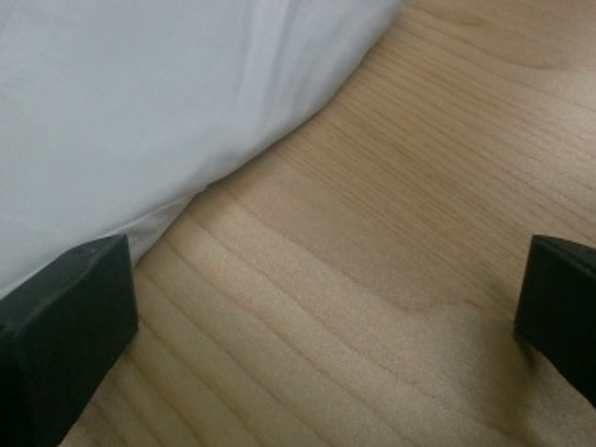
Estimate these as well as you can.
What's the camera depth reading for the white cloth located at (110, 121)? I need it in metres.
0.111m
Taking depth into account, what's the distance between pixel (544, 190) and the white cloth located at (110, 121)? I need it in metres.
0.122m
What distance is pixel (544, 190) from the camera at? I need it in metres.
0.114m
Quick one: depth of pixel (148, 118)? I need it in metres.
0.111m
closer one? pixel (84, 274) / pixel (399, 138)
Pixel (84, 274)
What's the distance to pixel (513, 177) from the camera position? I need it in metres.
0.116m
